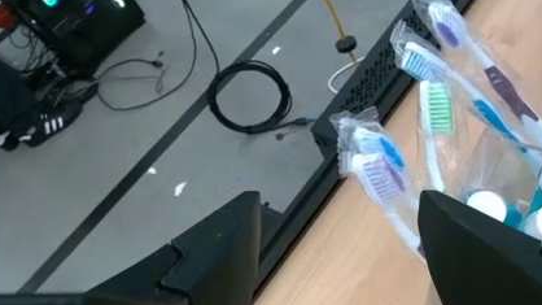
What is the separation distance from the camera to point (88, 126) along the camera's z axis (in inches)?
77.77

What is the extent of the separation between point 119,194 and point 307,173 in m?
0.760

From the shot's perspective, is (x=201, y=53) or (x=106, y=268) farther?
(x=201, y=53)

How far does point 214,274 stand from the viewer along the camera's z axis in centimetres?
7.0

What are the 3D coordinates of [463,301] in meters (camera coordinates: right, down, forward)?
(0.039, 0.030, 0.083)

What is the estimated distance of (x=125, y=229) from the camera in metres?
1.569

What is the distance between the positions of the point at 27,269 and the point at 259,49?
1245 mm

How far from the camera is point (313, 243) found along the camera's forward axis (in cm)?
35.8

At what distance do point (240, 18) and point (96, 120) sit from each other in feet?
2.693

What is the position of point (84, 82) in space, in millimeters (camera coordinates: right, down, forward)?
(-938, -356, 2167)

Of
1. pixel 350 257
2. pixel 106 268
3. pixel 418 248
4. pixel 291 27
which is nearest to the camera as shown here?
pixel 418 248

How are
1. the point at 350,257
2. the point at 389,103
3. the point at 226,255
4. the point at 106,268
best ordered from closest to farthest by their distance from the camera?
1. the point at 226,255
2. the point at 350,257
3. the point at 389,103
4. the point at 106,268

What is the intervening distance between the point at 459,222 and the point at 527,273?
0.069ft

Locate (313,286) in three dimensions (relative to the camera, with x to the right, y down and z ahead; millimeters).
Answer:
(34, 106, 339)

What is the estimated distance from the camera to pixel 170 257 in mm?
72

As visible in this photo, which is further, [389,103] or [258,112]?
[258,112]

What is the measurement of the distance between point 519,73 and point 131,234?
4.666 feet

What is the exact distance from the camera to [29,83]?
222.1cm

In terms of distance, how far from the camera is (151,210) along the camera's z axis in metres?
1.570

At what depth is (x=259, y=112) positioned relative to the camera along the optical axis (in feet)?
5.287

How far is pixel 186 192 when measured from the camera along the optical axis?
1555 millimetres

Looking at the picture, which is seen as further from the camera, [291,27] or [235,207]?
[291,27]

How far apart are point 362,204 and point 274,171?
1.104 m
